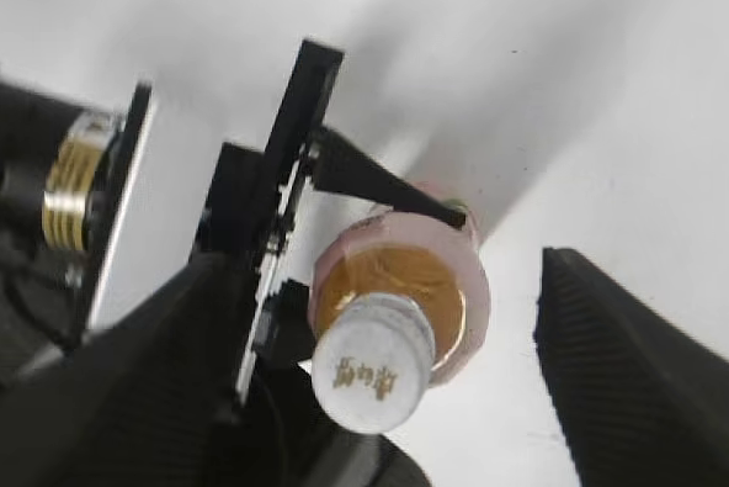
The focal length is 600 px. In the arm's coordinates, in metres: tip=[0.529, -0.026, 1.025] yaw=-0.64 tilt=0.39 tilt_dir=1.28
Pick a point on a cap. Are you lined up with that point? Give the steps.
Cap: pixel (371, 372)
Going straight down, the gripper lands at: (416, 229)
Error right in the picture: about -0.007 m
Error up in the picture: about -0.028 m
Picture right, in the arm's axes = (cos(yaw), sin(yaw)) = (cos(-0.64), sin(-0.64)) = (0.802, -0.597)
Picture up, in the arm's axes = (-sin(yaw), cos(yaw)) = (0.597, 0.802)
Move = error right * picture right + error up * picture up = -0.007 * (0.802, -0.597) + (-0.028) * (0.597, 0.802) = (-0.022, -0.018) m
New position = tip + move = (0.529, -0.026) + (-0.022, -0.018) = (0.507, -0.044) m
Length of the move = sqrt((-0.022)^2 + (-0.018)^2) = 0.028 m
Lined up (within 0.02 m)? 0.028 >= 0.02, so no
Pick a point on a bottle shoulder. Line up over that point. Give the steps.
Bottle shoulder: pixel (414, 282)
Going straight down, the gripper lands at: (416, 229)
Error right in the picture: about 0.001 m
Error up in the picture: about -0.014 m
Picture right, in the arm's axes = (cos(yaw), sin(yaw)) = (cos(-0.64), sin(-0.64)) = (0.802, -0.597)
Picture up, in the arm's axes = (-sin(yaw), cos(yaw)) = (0.597, 0.802)
Move = error right * picture right + error up * picture up = 0.001 * (0.802, -0.597) + (-0.014) * (0.597, 0.802) = (-0.008, -0.012) m
New position = tip + move = (0.529, -0.026) + (-0.008, -0.012) = (0.521, -0.038) m
Length of the move = sqrt((-0.008)^2 + (-0.012)^2) = 0.014 m
Lined up before the move (within 0.02 m)? 0.014 < 0.02, so yes
